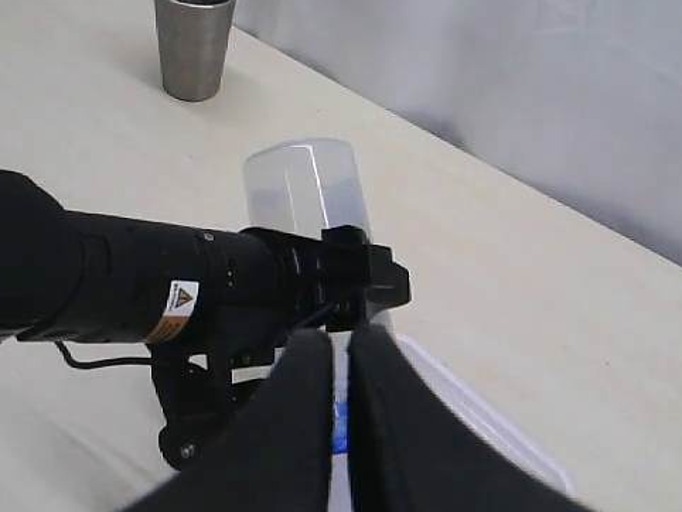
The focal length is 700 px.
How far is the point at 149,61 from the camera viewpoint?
2.476 ft

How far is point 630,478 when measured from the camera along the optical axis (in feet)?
1.79

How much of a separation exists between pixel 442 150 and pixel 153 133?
303 millimetres

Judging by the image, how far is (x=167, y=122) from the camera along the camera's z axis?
2.287 feet

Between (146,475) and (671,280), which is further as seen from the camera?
(671,280)

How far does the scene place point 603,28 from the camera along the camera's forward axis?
604mm

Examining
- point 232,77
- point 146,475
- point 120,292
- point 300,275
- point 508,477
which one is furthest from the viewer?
point 232,77

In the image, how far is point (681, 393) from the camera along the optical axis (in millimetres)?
604

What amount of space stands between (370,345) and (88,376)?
1.480 feet

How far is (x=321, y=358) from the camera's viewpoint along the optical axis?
102 millimetres

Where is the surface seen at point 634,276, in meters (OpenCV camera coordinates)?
(0.279, 0.019, 0.682)

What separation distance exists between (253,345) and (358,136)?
1.426 ft

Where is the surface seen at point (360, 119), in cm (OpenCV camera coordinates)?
(2.1, -15.0, 75.8)

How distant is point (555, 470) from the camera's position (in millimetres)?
526

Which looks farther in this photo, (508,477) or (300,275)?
(300,275)

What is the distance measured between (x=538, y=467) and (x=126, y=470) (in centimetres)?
29.2

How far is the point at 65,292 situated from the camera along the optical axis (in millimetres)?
262

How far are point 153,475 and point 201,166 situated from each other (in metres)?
0.30

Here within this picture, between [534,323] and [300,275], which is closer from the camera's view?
[300,275]

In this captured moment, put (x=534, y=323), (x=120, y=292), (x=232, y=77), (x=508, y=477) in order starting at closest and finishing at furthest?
(x=508, y=477)
(x=120, y=292)
(x=534, y=323)
(x=232, y=77)

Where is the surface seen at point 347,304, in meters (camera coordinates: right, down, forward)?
(0.003, 0.026, 0.374)

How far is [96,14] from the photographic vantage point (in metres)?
0.79

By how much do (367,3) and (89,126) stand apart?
308 millimetres
